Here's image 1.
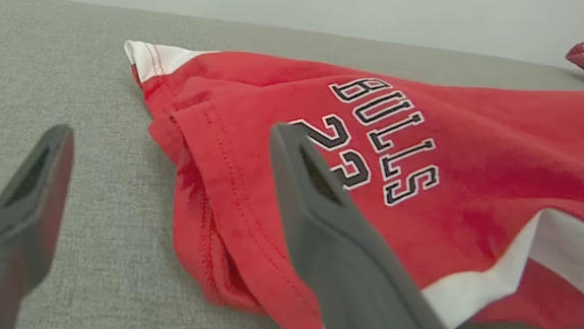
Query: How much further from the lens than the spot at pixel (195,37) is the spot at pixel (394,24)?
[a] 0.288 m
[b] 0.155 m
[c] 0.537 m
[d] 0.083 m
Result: a
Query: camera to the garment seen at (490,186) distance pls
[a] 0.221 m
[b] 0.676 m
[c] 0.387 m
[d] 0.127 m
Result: a
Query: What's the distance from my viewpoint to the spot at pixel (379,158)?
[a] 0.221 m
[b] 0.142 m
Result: a
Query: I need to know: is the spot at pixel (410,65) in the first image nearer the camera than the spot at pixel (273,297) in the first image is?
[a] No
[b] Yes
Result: a
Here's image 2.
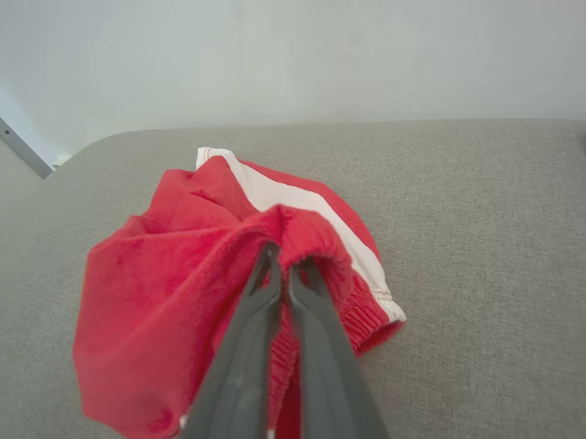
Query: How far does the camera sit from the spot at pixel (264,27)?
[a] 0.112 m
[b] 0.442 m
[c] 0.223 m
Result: b
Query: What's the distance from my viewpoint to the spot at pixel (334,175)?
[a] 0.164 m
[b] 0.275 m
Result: b
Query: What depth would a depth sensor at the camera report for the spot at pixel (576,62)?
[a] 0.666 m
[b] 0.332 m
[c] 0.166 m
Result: b
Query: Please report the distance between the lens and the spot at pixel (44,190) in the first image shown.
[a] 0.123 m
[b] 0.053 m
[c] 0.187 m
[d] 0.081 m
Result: d
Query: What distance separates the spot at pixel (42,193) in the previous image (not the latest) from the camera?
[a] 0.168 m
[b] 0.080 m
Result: b
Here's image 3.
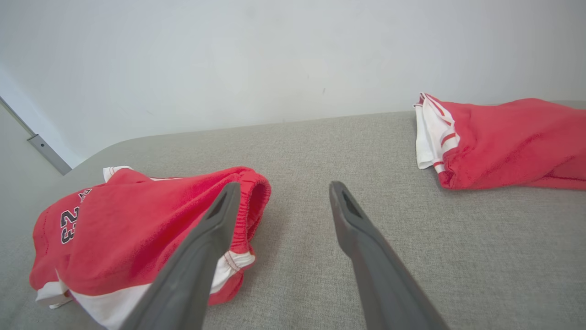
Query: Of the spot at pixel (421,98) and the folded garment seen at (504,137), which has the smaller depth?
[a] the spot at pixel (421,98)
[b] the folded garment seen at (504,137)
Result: b
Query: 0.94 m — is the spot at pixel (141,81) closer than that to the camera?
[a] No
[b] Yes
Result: b
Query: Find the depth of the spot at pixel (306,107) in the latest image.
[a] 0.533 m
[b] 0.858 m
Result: a
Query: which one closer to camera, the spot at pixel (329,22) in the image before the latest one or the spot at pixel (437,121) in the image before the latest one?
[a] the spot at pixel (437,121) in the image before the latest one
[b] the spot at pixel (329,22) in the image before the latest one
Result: a
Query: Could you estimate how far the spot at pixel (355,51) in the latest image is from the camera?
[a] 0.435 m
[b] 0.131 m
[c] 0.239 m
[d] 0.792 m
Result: a
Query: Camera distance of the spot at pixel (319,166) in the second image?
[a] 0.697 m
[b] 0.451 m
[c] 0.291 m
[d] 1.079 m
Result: c
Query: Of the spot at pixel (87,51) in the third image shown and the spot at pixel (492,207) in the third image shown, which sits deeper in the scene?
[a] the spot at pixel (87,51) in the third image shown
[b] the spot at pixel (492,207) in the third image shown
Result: a
